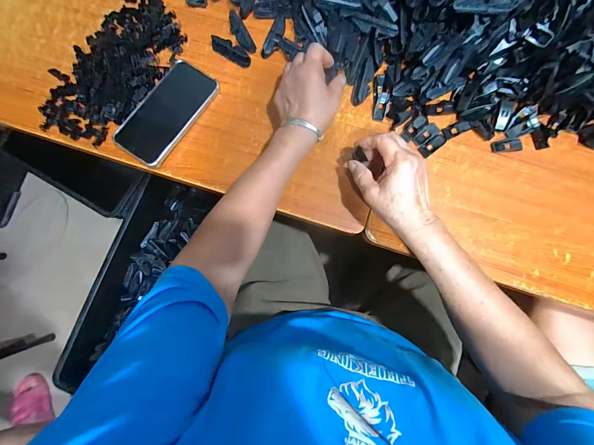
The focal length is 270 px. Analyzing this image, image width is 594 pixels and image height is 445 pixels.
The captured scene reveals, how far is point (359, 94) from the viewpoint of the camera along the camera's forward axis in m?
0.401

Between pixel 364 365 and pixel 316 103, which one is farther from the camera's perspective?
pixel 316 103

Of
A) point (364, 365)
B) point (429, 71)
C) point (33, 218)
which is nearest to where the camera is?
point (364, 365)

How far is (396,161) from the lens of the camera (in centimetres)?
30.9

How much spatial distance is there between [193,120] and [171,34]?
6.33 inches

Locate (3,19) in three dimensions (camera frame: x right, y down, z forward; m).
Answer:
(-0.514, -0.356, 0.471)

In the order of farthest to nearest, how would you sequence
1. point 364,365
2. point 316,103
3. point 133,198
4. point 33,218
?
1. point 33,218
2. point 133,198
3. point 316,103
4. point 364,365

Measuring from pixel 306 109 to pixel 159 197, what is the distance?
1.949 feet

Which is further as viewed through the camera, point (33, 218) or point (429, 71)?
point (33, 218)

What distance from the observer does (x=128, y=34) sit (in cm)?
44.1

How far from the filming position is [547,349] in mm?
268

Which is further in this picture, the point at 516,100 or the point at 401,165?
the point at 516,100

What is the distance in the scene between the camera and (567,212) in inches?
15.16

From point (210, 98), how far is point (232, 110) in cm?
4.0

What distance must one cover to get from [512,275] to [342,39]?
41.3 cm

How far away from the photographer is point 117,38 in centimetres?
43.6

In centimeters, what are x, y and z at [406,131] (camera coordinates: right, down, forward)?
(16.1, -13.5, 40.0)

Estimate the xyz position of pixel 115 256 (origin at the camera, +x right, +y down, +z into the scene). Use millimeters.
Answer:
(-465, 87, 686)

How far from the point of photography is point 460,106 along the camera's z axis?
15.57 inches

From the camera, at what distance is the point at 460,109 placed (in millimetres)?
396

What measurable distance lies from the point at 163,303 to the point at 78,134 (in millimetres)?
363

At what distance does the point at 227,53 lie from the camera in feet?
1.428

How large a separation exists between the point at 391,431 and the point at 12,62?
74.4cm
